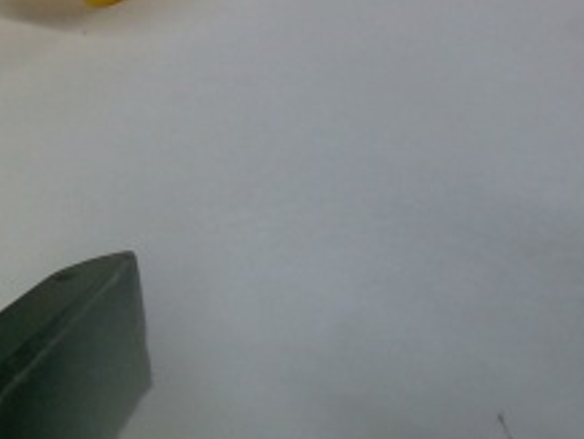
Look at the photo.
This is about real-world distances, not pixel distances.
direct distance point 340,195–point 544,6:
13.3 centimeters
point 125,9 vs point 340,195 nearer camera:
Point 340,195
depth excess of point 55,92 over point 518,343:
12.4 centimeters
